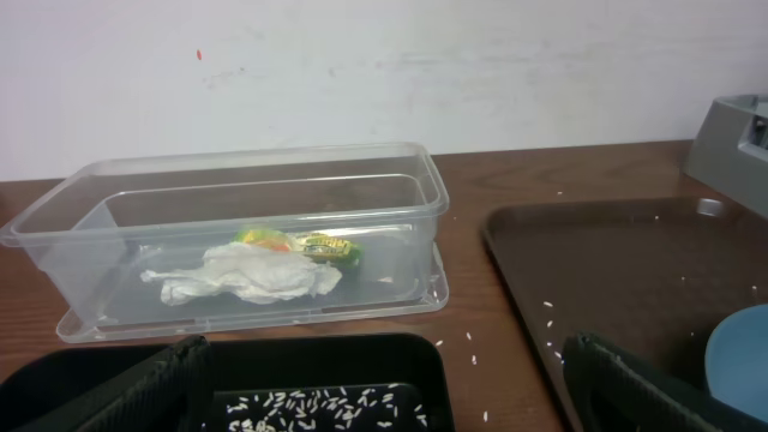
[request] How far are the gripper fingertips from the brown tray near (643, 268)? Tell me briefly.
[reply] My estimate: 0.363 m.
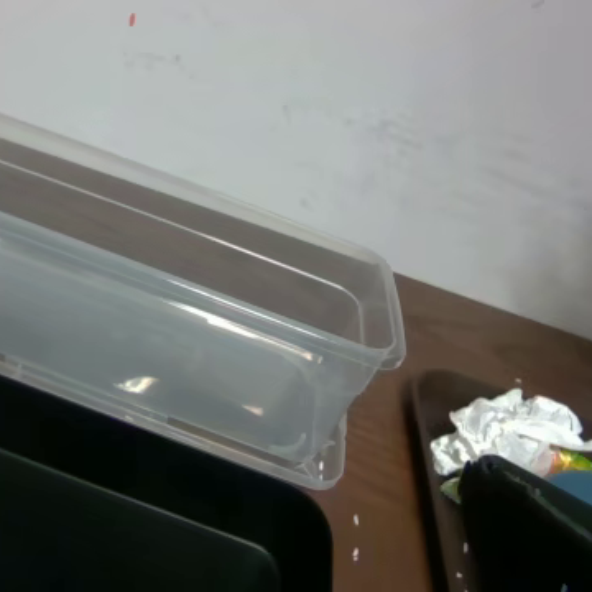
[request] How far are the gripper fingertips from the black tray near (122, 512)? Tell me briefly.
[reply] My estimate: 0.195 m.
